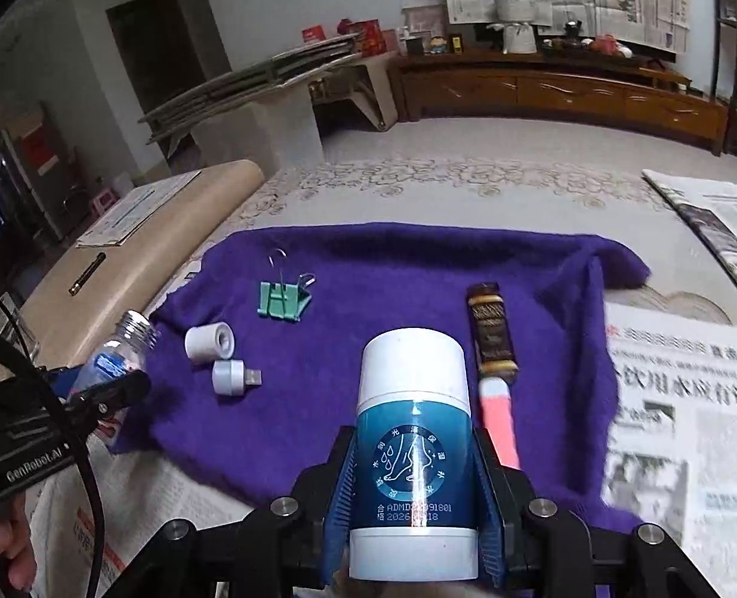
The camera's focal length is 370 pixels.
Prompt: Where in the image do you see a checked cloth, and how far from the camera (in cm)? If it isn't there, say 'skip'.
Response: skip

Prompt: Say the depth of the blue-and-white tube. If it isn't there, say 'skip'.
Response: around 8.7 centimeters

